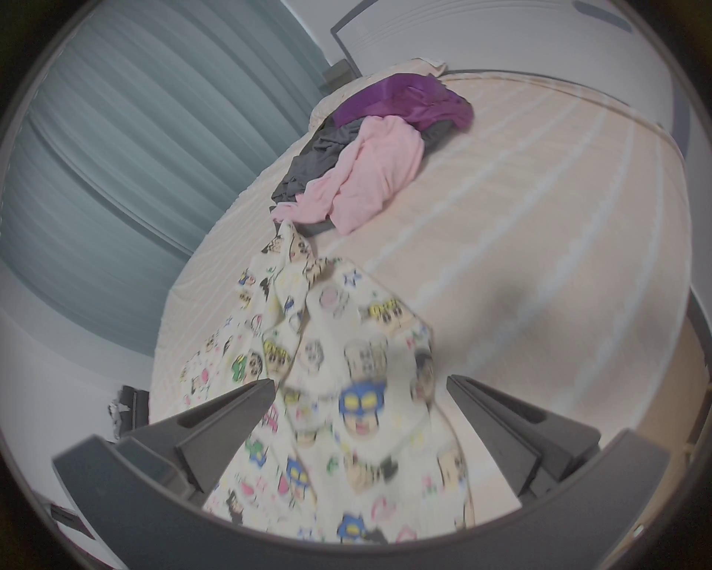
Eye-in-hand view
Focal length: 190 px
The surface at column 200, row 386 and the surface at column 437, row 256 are 511mm apart.
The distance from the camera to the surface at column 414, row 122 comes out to 241mm.
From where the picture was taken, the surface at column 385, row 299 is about 197mm away.
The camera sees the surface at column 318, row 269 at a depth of 233mm.
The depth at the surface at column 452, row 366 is 144mm.
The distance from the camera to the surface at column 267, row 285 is 301mm.
